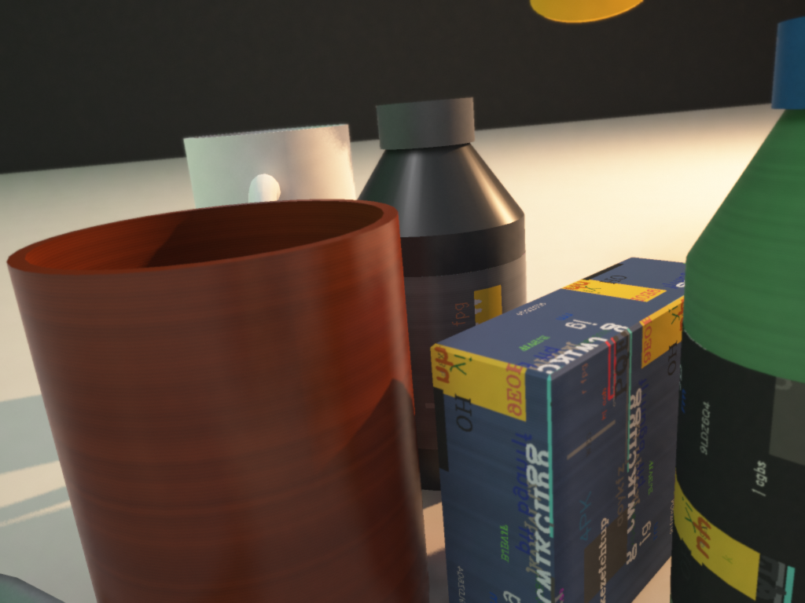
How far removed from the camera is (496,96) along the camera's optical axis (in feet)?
9.346

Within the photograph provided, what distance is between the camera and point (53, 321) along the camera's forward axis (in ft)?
0.349

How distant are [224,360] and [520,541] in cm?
6.9

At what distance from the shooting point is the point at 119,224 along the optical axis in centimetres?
15.6

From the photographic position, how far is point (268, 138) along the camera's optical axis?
0.800ft

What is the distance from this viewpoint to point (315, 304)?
109 millimetres

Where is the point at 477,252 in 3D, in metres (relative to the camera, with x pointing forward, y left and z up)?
(0.184, -0.022, 0.014)

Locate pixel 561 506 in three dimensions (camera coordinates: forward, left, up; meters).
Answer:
(0.121, -0.030, -0.039)

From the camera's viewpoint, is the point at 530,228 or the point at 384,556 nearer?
the point at 384,556

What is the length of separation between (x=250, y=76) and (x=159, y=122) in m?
0.416

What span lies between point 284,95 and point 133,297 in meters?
2.768

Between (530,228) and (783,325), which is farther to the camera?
(530,228)

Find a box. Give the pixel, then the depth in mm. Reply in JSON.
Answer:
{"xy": [563, 440], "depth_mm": 118}

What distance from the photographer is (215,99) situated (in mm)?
2645

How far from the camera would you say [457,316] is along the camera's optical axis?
0.615 feet

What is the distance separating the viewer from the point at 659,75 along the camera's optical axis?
295.6cm

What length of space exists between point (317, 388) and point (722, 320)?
2.68 inches
